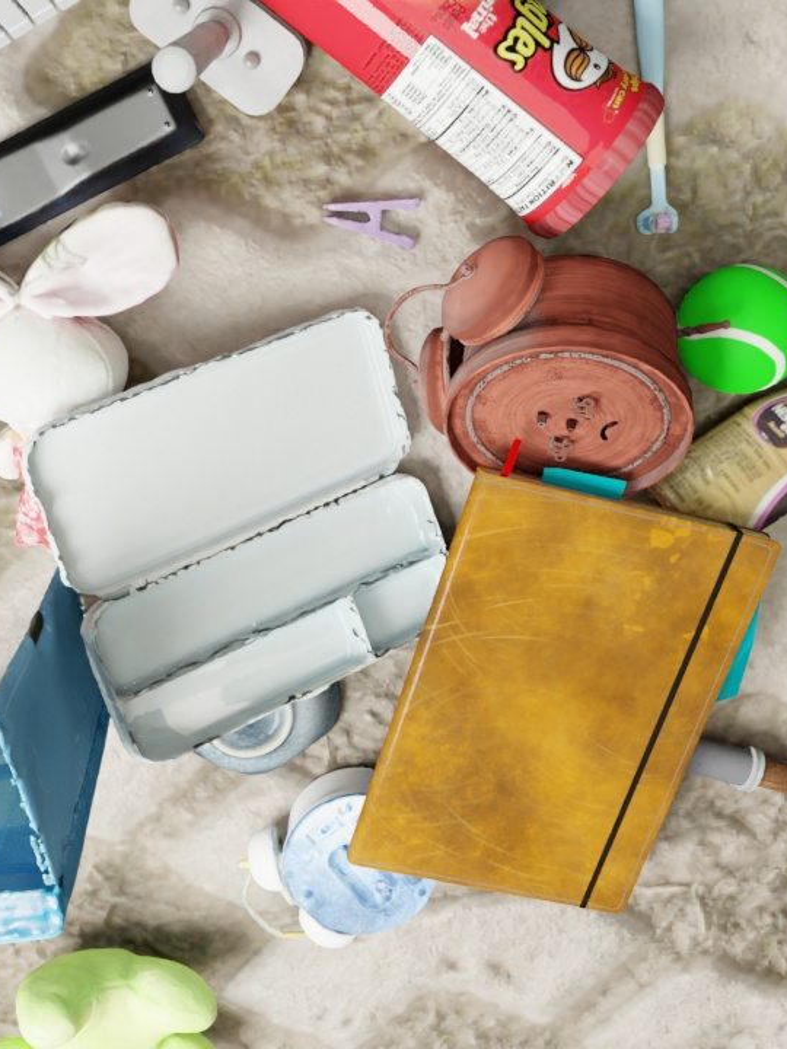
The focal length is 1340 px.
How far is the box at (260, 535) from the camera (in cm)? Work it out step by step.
Edges: (81, 633), (432, 503)
Real size ≈ 19.3 cm
Size in the image = √((432 − 81)² + (633 − 503)²) = 374 px
Distance = focal length × real size ÷ size in the image = 1340 × 19.3 ÷ 374 = 69.1 cm
